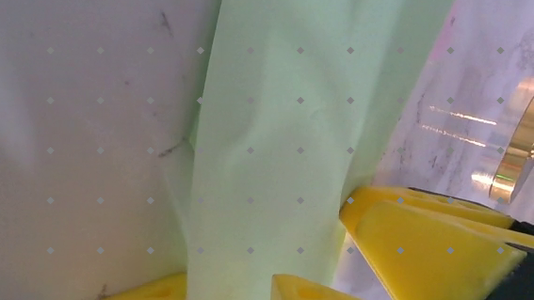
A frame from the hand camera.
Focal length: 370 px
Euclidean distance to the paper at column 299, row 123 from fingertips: 47 millimeters
